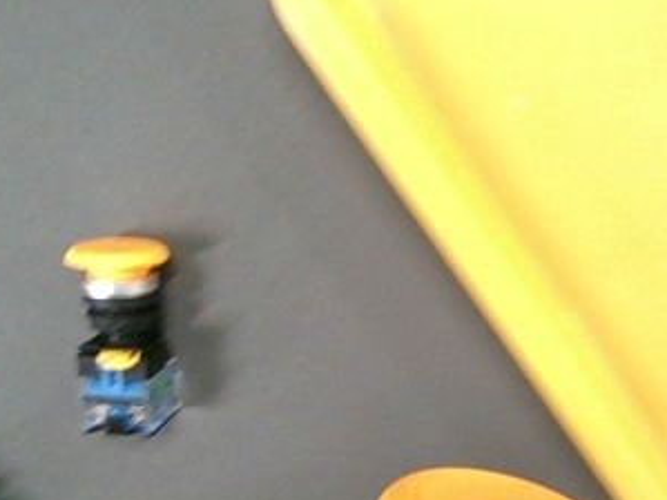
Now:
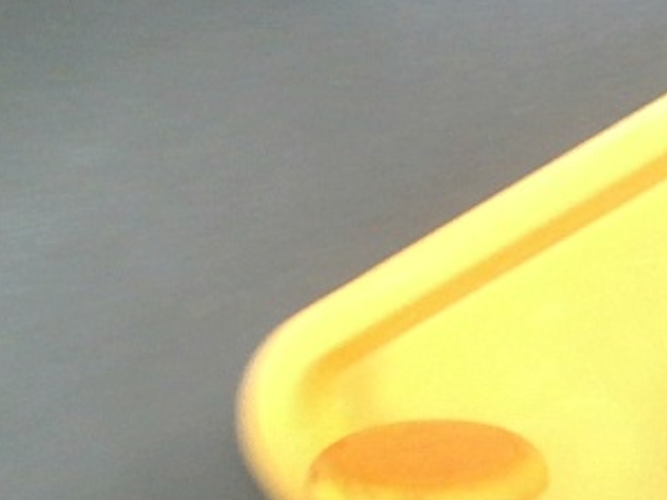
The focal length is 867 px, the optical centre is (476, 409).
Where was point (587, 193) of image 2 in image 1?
out of view
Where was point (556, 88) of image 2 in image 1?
out of view
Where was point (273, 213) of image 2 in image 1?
out of view
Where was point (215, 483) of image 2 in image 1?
[254, 71]
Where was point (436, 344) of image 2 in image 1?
out of view
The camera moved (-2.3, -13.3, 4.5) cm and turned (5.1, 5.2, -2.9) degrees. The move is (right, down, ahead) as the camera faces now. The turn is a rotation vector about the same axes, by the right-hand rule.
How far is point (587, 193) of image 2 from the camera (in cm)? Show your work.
In image 1: out of view, so can't triangulate
Depth by eye ~ 25.0 cm
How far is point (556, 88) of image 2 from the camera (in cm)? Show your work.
In image 1: out of view, so can't triangulate
Depth by eye ~ 26.7 cm
